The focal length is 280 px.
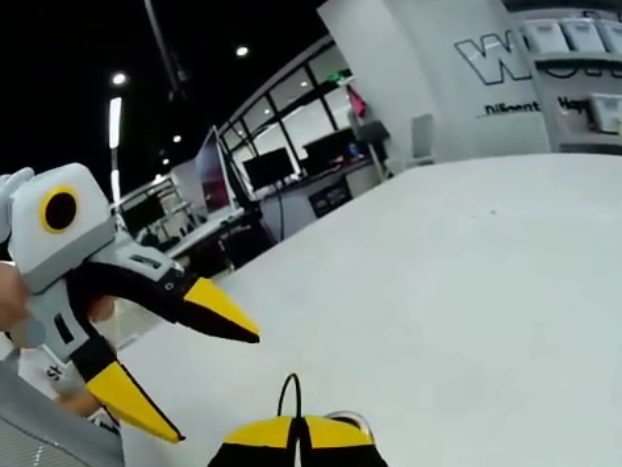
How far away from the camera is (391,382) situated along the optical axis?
7.09 inches

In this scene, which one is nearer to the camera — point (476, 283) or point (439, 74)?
point (476, 283)

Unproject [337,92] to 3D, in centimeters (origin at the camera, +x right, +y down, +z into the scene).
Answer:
(34.1, -179.2, 319.5)

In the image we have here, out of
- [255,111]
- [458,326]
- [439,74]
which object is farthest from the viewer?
[255,111]

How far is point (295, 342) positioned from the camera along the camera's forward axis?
0.904ft

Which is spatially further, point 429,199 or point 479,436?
point 429,199

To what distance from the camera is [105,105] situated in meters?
2.169

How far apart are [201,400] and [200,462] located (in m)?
0.081

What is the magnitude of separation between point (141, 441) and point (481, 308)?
1.181 ft

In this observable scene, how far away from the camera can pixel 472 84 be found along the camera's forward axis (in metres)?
1.752

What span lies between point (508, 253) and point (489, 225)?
0.096 metres

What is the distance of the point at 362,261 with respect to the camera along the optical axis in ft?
1.350

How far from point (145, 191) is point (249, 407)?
481.9 cm

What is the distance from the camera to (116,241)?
6.46 inches

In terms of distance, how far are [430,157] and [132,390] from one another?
7.391ft

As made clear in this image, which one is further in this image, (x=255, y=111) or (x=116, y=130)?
(x=255, y=111)

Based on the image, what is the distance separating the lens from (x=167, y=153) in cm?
418.3

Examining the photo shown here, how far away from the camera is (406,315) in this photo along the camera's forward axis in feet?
0.822

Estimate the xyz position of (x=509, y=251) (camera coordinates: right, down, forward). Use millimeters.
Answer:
(241, 12, 276)

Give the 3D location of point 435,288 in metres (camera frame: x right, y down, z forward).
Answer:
(0.134, 0.055, 0.271)

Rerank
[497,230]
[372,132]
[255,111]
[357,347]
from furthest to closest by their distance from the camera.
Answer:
[255,111] > [372,132] > [497,230] > [357,347]

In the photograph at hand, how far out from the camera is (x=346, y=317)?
0.285 m

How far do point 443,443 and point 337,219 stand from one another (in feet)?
2.053
